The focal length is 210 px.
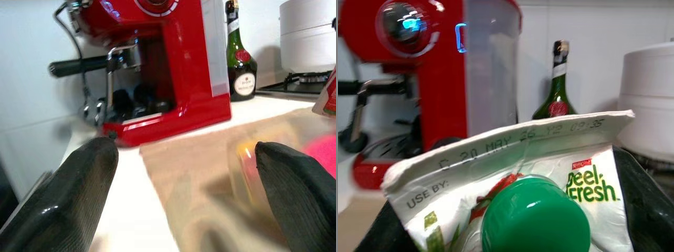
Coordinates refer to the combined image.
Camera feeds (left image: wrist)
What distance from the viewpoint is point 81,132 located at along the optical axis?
499 mm

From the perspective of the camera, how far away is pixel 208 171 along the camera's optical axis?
232 mm

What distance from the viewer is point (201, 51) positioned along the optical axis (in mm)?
358

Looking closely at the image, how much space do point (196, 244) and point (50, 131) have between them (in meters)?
0.479

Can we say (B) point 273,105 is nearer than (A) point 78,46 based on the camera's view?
No

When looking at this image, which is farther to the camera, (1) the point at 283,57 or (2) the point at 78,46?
(1) the point at 283,57

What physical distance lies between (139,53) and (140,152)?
0.607 feet

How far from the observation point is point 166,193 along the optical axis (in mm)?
207

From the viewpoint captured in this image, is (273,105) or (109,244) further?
(273,105)

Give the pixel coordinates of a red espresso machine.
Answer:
(157, 62)

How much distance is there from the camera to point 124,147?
0.365 meters

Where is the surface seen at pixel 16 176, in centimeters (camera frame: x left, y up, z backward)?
(36.2, -11.7, -49.7)

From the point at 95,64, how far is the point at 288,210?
389mm

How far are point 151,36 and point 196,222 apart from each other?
30.6 cm

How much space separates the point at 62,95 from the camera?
49.8 cm

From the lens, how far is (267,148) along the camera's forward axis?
90mm

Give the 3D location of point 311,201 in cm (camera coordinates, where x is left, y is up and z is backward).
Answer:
(-4.1, -2.2, -6.1)

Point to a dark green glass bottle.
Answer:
(241, 58)

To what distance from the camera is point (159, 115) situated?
1.204ft
